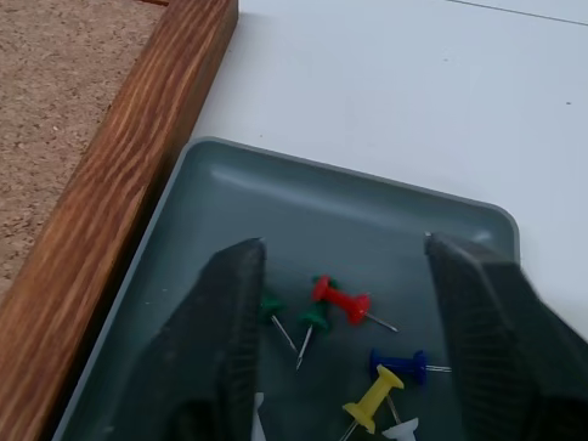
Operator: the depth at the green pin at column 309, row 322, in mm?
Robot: 124 millimetres
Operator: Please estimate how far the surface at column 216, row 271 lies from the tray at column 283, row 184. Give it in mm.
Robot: 64 millimetres
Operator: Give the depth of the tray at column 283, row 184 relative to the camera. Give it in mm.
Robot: 140 millimetres
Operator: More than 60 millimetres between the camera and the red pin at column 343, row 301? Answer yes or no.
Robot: yes
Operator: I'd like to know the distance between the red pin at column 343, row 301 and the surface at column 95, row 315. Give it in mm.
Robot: 60 millimetres
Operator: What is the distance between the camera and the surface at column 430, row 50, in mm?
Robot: 187 millimetres
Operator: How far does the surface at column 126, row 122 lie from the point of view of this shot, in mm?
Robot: 133 millimetres
